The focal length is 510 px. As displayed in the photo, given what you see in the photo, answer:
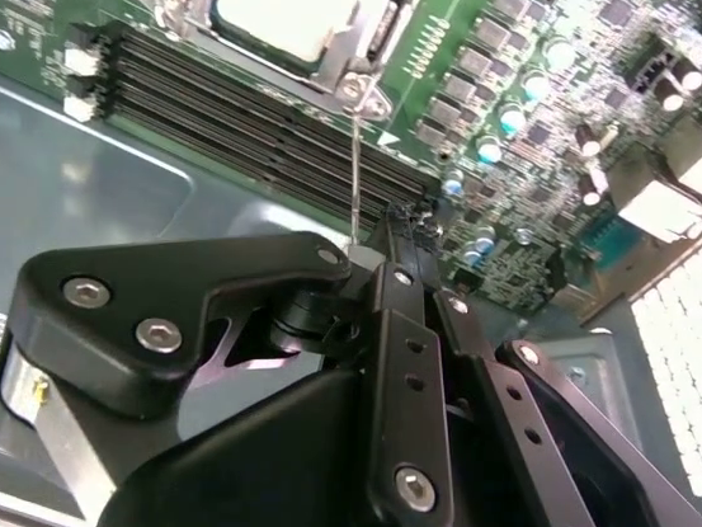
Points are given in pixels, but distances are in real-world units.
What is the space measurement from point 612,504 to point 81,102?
0.215 metres

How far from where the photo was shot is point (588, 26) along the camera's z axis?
16.5 cm

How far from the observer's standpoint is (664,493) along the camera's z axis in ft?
0.281

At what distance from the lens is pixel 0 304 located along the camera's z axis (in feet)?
0.500

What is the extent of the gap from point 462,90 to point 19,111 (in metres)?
0.178

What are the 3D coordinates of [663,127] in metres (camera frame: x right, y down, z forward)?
(0.113, -0.049, 0.180)

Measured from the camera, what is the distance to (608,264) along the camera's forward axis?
0.209m

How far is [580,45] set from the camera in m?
0.169

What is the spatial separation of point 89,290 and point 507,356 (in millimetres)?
86

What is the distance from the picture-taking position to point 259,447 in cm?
6.7

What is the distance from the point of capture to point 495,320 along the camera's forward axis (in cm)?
24.9

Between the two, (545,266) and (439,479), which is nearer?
(439,479)

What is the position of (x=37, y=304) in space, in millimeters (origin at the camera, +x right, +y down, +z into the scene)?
(-42, 5, 67)

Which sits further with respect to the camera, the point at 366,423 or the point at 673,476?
the point at 673,476

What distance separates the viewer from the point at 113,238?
18.6 cm

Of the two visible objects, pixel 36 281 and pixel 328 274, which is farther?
pixel 328 274

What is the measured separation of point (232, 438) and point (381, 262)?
65mm
